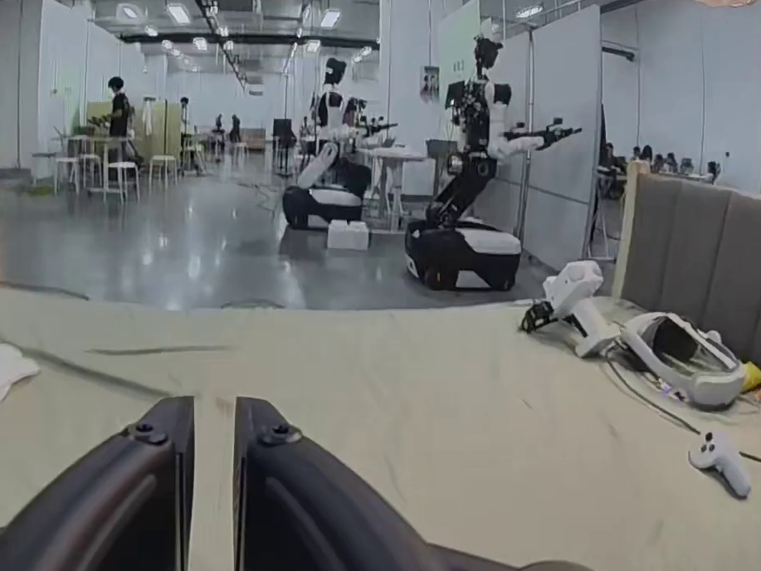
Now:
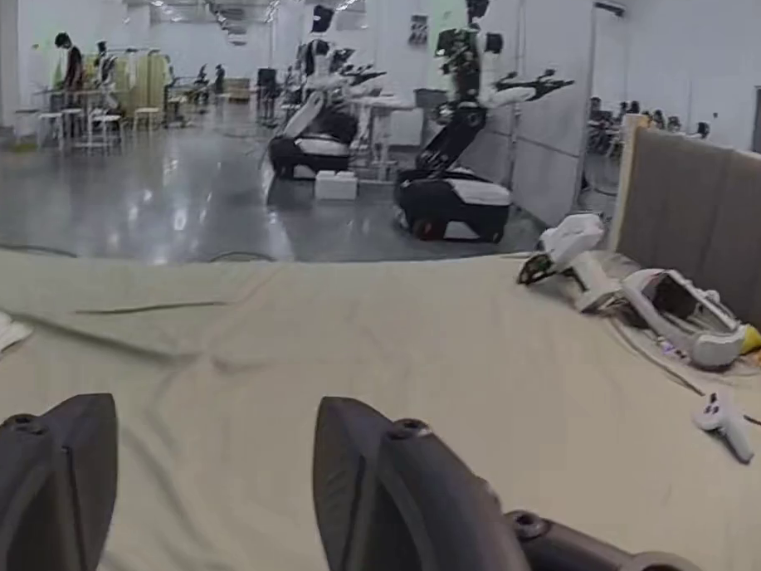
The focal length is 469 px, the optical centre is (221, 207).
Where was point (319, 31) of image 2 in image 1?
[332, 83]
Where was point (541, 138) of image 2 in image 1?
[551, 186]
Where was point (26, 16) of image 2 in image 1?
[46, 61]
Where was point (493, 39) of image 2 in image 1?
[501, 90]
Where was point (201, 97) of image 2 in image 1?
[217, 146]
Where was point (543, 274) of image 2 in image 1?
[545, 321]
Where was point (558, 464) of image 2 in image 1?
[548, 501]
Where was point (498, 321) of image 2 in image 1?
[496, 366]
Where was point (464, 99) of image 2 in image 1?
[474, 149]
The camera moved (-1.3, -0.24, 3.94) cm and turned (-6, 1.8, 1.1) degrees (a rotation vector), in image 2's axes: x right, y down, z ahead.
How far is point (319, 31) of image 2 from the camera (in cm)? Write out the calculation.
Match in image 1: (332, 83)
Lens distortion: too large to triangulate
Depth ≈ 385.2 cm
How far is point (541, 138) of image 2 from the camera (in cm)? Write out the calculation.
Match in image 1: (551, 186)
Lens distortion: too large to triangulate
Depth ≈ 276.6 cm
